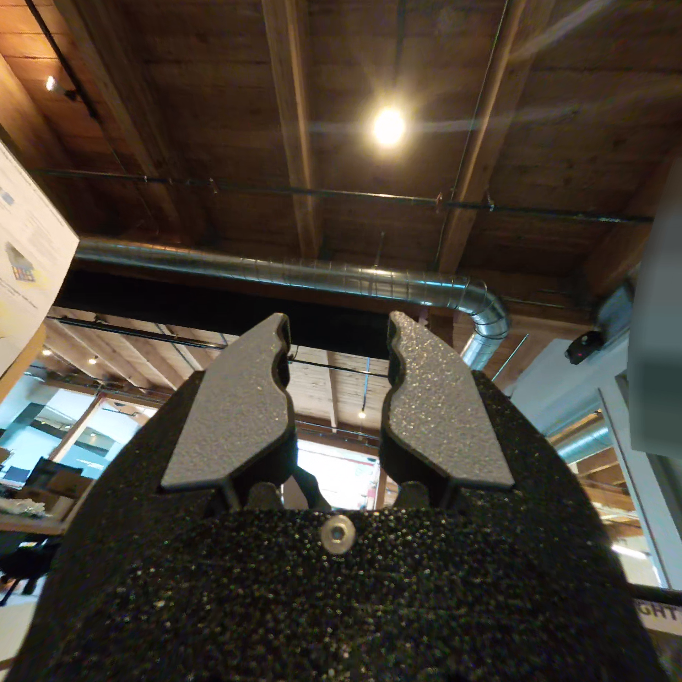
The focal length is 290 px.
How far away from the viewer does the point at 660,40 sit? Reply in plain English.
=> I'd estimate 4.8 ft.
The point at 78,287 and the point at 254,155: which one is nearer to the camera? Reply in plain English.
=> the point at 254,155
camera distance: the point at 117,190 less than the point at 473,210?
=> No.
How far away does the point at 596,348 sit from the point where this was shot? Reply in plain English.
=> It's 7.2 ft away.
In this picture, how far from the camera is the point at 372,311? Reply in plain English.
=> About 9.2 ft.
What's the distance between the point at 117,190 and the point at 372,311? Reply in plain English.
=> Estimated: 9.6 ft.
